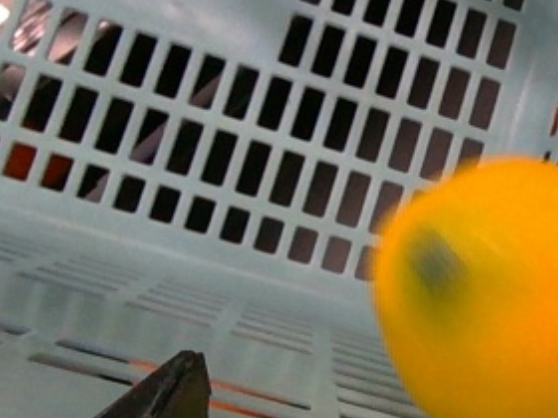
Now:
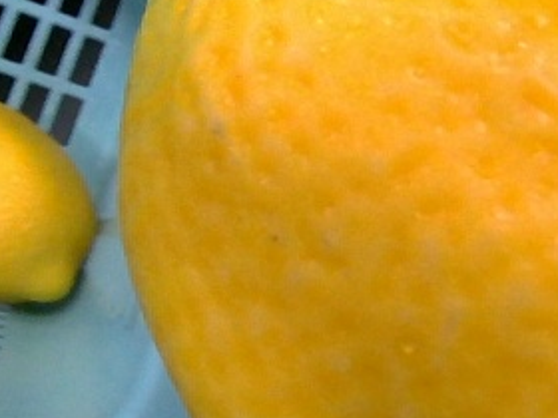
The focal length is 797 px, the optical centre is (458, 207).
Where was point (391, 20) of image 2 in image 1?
moved
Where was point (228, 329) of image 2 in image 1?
moved
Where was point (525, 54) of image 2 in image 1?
moved
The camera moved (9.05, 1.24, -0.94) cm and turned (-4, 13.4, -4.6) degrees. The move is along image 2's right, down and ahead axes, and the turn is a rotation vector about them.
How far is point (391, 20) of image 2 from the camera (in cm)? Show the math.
Match in image 1: it moved, so can't triangulate
Estimated depth ≈ 6.1 cm
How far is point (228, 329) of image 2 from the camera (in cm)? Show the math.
Match in image 1: it moved, so can't triangulate
Estimated depth ≈ 6.3 cm
